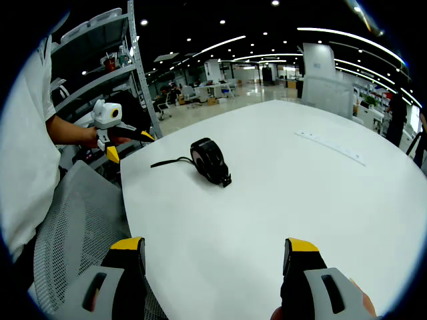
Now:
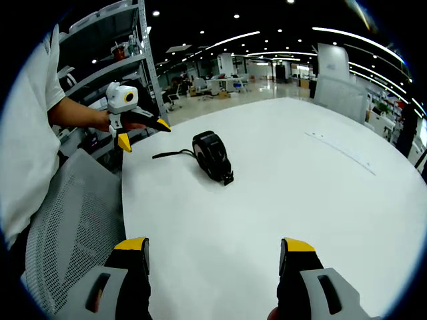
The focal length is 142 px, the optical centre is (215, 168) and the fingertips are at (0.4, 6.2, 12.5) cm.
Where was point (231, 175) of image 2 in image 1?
[229, 178]
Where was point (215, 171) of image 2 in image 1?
[214, 175]
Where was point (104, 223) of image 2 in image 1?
[109, 232]
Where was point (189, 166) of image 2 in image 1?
[187, 172]
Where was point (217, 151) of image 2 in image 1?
[215, 155]
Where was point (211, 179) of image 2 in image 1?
[210, 182]
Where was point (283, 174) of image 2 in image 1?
[278, 173]
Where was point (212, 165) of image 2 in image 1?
[211, 169]
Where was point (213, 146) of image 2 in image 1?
[211, 151]
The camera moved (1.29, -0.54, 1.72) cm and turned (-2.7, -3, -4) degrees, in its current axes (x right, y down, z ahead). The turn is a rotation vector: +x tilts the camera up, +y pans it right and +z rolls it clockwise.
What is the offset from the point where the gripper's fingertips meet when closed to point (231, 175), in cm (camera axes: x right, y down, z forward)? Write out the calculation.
Match in image 1: (229, 178)
Lens distortion: small
With the camera's turn undone = (229, 178) rotated by (2.7, 3, 4) degrees = (236, 173)
Disparity in x = 236 - 231 = 5 px, too small to triangulate
Estimated depth ≈ 28.5 cm
Right of the camera = (x - centre x) · depth / focal length = (231 - 215) · 28.5 / 142 = 3.2 cm
Down from the camera = (y - centre y) · depth / focal length = (175 - 168) · 28.5 / 142 = 1.4 cm
Offset = (right, down, depth) - fingertips = (3.2, 1.4, 28.5) - (0.4, 6.2, 12.5) = (2.8, -4.8, 16.0) cm
Would closing now pinch that exact spot? no
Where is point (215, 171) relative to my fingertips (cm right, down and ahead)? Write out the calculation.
Match in image 1: (214, 175)
Lens distortion: small
With the camera's turn undone = (214, 175) rotated by (2.7, 3, 4) degrees = (221, 168)
Disparity in x = 221 - 215 = 6 px, too small to triangulate
Estimated depth ≈ 27.9 cm
Right of the camera ≈ -0.1 cm
Down from the camera ≈ 0.4 cm
Offset = (right, down, depth) - fingertips = (-0.1, 0.4, 27.9) - (0.4, 6.2, 12.5) = (-0.5, -5.8, 15.4) cm
Would closing now pinch that exact spot? no
